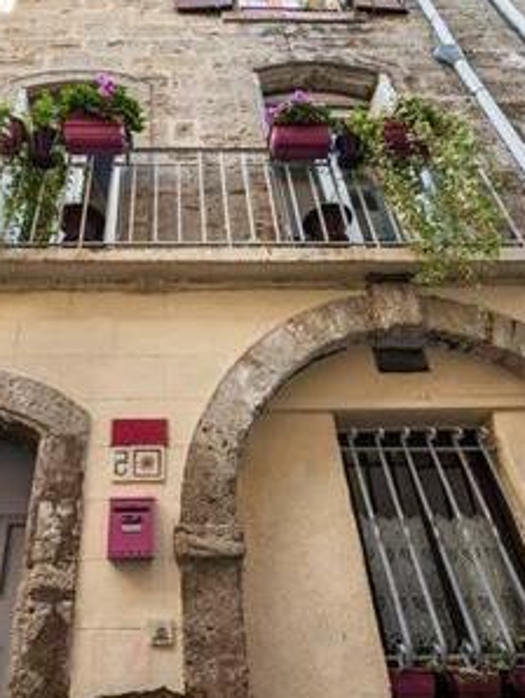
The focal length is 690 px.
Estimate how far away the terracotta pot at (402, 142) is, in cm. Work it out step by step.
Endpoints: (386, 119), (427, 159)
Physical size ≈ 42.1 cm
Apparent size = √((427 − 386)² + (159 − 119)²) = 57 px
Depth = focal length × physical size / apparent size = 690 × 42.1 / 57 = 509.6 cm
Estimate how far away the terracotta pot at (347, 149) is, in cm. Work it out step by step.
Endpoints: (347, 128), (347, 170)
Physical size ≈ 31.8 cm
Apparent size = 170 − 128 = 42 px
Depth = focal length × physical size / apparent size = 690 × 31.8 / 42 = 522.4 cm
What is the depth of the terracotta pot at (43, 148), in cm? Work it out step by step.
Endpoints: (42, 126), (45, 170)
Physical size ≈ 31.7 cm
Apparent size = √((45 − 42)² + (170 − 126)²) = 44 px
Depth = focal length × physical size / apparent size = 690 × 31.7 / 44 = 497.1 cm
